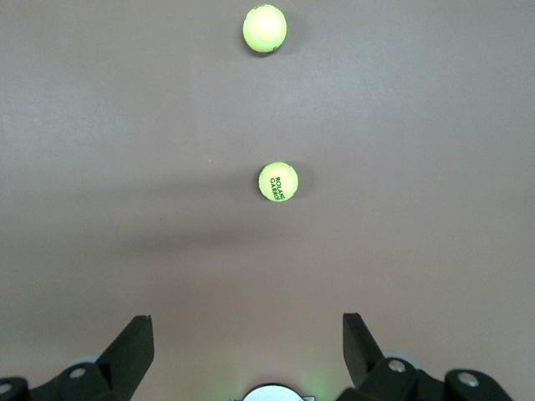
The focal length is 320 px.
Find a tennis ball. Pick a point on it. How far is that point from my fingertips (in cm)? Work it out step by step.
Where the fingertips would meet: pixel (248, 319), depth ≈ 16.4 cm
Tennis ball: pixel (264, 24), depth ≈ 48.9 cm
Ahead = object depth - fingertip depth = 48.9 - 16.4 = 32.5 cm
Right of the fingertips ≈ 0.3 cm
Down from the fingertips ≈ -32.9 cm
Distance = sqrt(ahead^2 + right^2 + down^2) = sqrt(32.5^2 + 0.3^2 + (-32.9)^2) = 46.2 cm
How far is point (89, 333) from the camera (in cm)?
68.1
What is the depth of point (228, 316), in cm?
66.7
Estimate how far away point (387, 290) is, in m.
0.648
